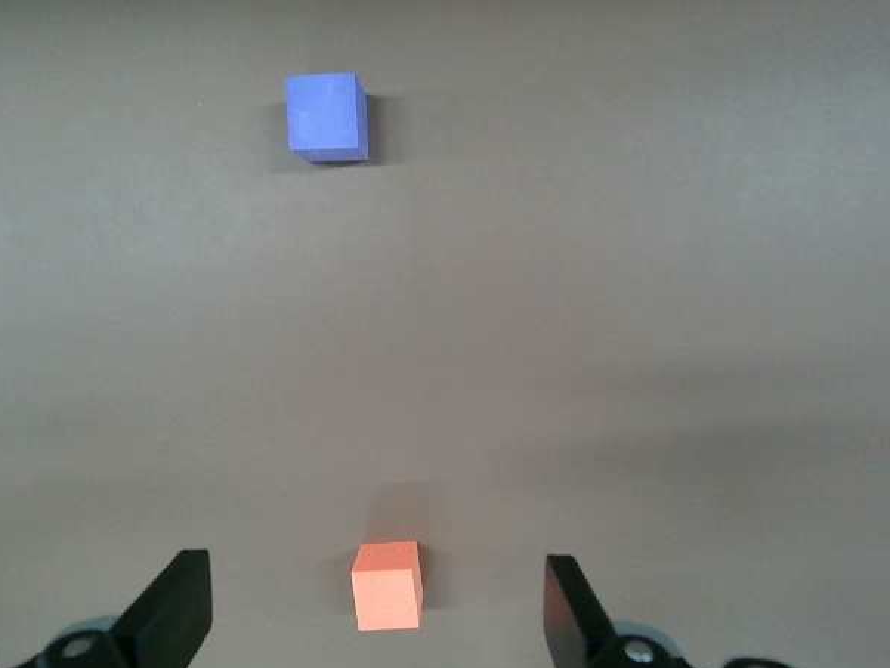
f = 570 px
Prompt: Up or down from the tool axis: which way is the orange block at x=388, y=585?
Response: down

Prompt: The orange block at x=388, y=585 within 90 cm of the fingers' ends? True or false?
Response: true

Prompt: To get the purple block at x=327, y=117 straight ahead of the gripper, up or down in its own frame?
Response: up

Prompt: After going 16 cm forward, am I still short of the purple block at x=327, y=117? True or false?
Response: true

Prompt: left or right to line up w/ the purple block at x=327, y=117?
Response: left

